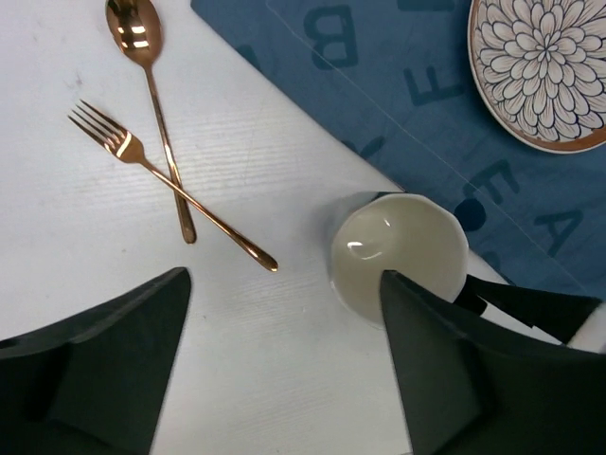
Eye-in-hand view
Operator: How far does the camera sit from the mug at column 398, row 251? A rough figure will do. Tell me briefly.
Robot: Somewhere near 24 cm.
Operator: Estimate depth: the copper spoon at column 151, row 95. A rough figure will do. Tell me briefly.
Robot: The depth is 31 cm.
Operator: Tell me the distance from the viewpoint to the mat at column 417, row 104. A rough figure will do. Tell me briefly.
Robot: About 35 cm from the camera.
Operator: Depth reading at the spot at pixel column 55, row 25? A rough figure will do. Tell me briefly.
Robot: Roughly 29 cm from the viewpoint.
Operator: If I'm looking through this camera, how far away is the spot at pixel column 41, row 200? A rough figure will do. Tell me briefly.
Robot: Depth: 31 cm.
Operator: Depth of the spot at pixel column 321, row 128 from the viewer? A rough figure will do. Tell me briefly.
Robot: Roughly 34 cm from the viewpoint.
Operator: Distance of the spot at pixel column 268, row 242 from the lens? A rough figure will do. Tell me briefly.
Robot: It's roughly 34 cm from the lens.
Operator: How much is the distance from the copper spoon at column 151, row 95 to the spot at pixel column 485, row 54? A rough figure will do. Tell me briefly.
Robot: 31 cm
